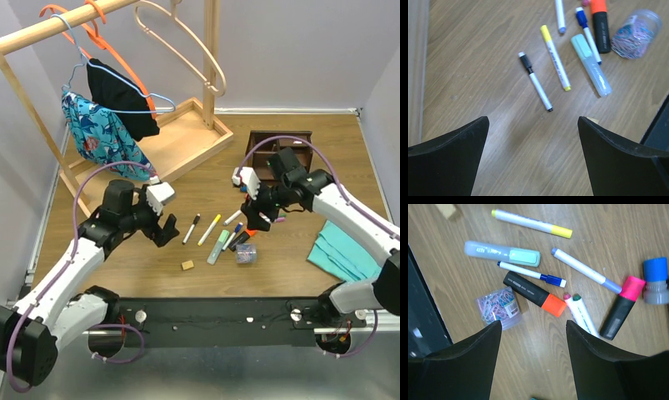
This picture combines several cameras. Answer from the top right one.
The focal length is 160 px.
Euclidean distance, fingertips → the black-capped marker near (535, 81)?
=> approximately 0.127 m
